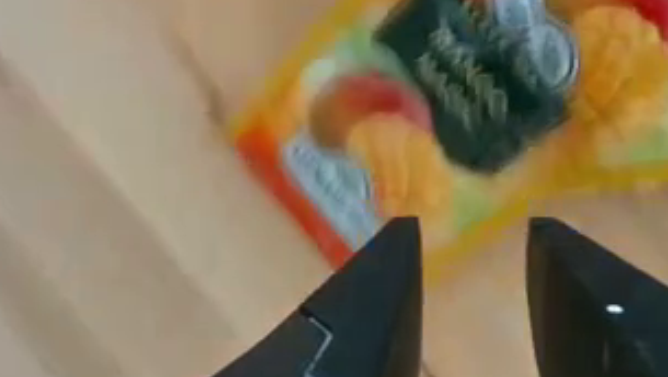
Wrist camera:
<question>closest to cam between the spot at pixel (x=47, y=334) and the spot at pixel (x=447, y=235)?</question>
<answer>The spot at pixel (x=447, y=235) is in front.</answer>
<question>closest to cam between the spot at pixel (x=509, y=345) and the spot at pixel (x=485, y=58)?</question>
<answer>The spot at pixel (x=485, y=58) is in front.</answer>
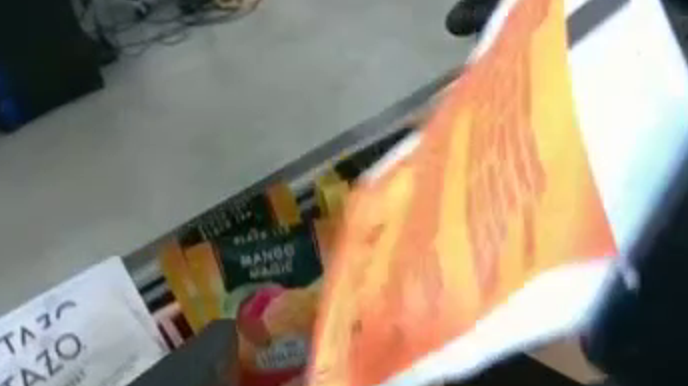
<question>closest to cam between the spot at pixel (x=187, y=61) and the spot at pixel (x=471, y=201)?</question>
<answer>The spot at pixel (x=471, y=201) is in front.</answer>
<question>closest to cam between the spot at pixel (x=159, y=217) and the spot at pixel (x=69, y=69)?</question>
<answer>The spot at pixel (x=159, y=217) is in front.</answer>
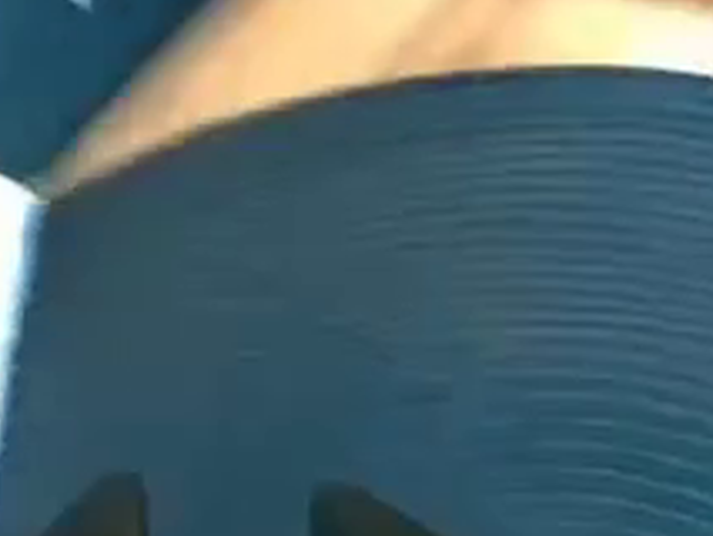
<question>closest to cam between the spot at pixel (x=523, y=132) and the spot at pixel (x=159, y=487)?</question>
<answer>The spot at pixel (x=159, y=487) is in front.</answer>
